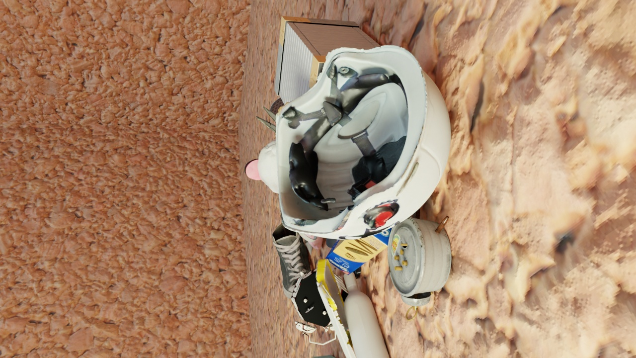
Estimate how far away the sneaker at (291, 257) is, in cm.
121.1
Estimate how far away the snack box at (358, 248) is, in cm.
77.2
